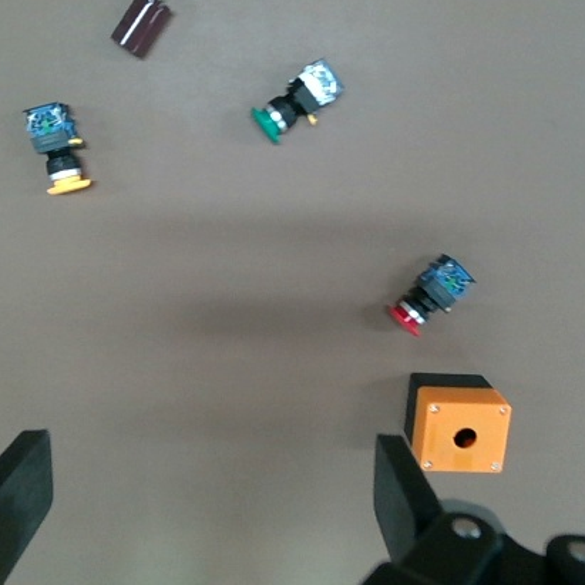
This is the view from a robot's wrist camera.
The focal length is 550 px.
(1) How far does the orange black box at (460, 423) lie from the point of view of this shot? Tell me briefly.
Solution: Estimated at 50.6cm.
